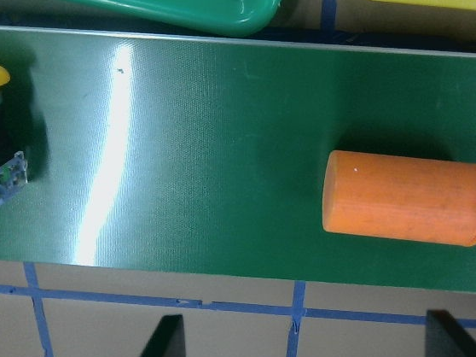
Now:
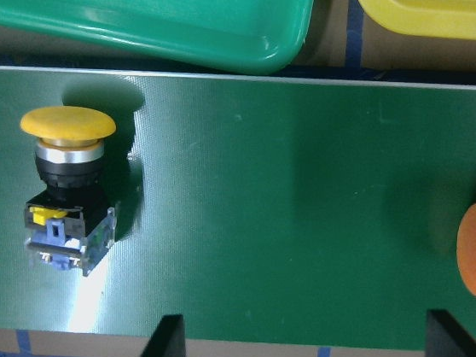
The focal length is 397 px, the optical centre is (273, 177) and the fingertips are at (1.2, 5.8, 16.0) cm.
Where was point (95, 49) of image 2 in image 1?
[87, 9]
